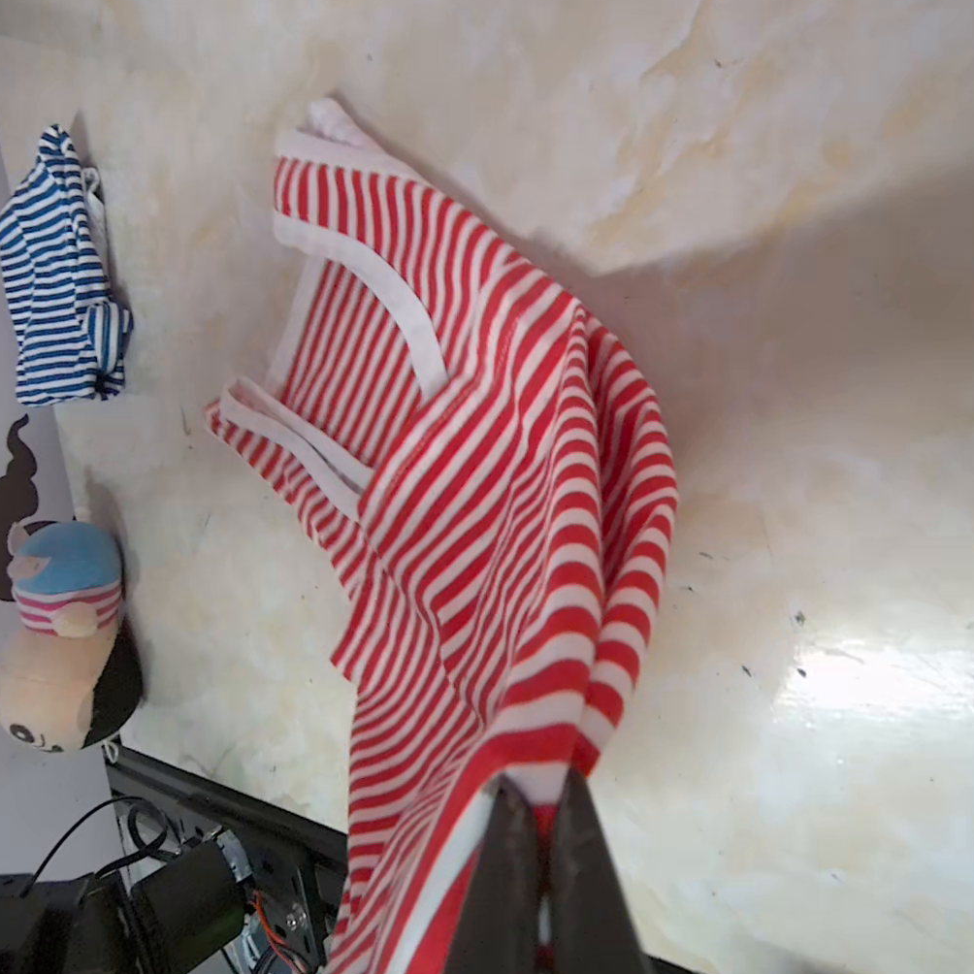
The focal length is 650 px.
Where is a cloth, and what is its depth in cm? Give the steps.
Location: (74, 327)
Endpoints: (36, 160), (82, 398)
Span in the image = √((82 - 36)² + (398 - 160)²) = 242 px
Real span ≈ 17.7 cm
Distance from the camera = focal length · real span / span in the image = 650 · 17.7 / 242 = 47.5 cm
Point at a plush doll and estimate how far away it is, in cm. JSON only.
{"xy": [67, 678], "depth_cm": 50.7}
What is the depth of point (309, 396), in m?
0.337
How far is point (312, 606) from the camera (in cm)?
37.1
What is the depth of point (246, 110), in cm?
34.6
